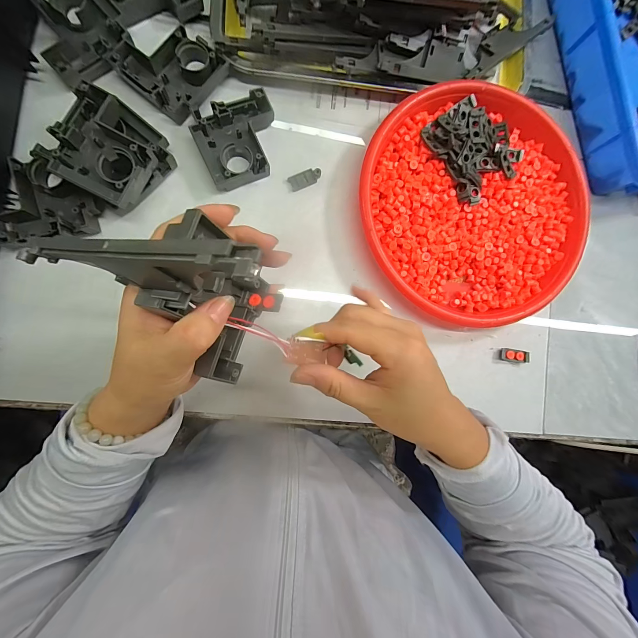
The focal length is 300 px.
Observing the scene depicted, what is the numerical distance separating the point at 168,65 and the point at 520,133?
38.5cm

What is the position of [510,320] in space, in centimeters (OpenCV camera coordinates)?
(19.8, 0.2, 30.6)

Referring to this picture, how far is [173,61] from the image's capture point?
29.2 cm

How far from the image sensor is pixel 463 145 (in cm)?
30.8

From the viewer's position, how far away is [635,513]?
1.974 feet

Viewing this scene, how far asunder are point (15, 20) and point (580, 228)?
57.7 centimetres

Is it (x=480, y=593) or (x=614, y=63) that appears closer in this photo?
(x=480, y=593)

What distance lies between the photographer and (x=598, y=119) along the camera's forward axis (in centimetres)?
33.9

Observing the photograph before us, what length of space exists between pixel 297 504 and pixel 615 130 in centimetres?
49.0

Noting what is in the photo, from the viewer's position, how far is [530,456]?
2.183ft

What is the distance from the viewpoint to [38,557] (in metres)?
0.21

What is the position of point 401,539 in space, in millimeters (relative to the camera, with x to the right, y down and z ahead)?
(58, 155, 207)

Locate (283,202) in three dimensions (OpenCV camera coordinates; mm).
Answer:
(-38, -124, 313)

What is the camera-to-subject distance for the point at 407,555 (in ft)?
0.64

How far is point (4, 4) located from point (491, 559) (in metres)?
0.61

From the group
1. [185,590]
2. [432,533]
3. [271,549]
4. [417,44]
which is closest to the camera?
[185,590]

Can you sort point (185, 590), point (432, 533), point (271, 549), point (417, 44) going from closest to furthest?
point (185, 590) < point (271, 549) < point (432, 533) < point (417, 44)

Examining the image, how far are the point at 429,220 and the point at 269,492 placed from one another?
0.29m

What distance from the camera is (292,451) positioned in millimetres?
267

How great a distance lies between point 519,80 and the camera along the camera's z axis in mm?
339

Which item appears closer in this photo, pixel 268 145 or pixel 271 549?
pixel 271 549

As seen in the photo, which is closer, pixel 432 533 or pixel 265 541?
pixel 265 541

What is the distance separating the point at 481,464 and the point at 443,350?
0.14m
